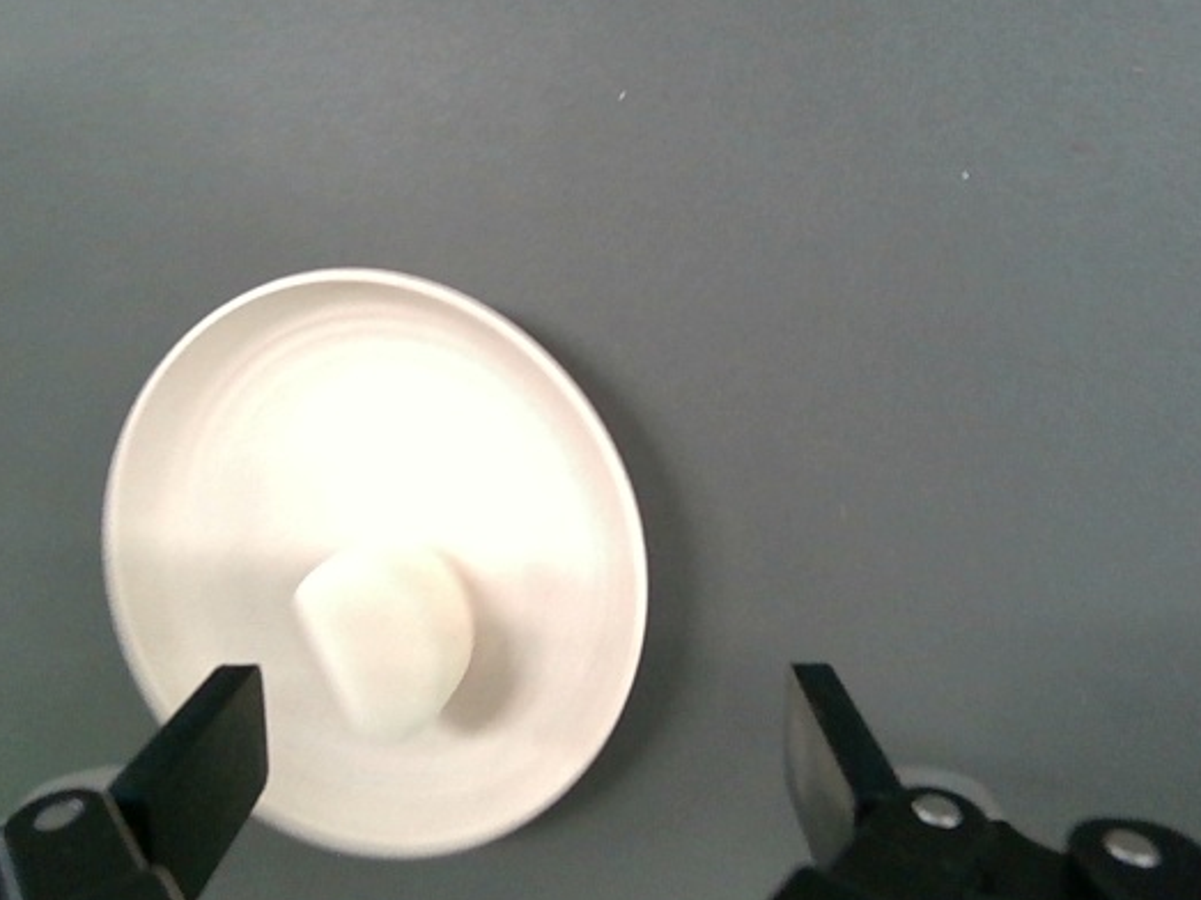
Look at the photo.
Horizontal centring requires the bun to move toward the right.
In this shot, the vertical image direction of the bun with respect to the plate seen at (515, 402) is down.
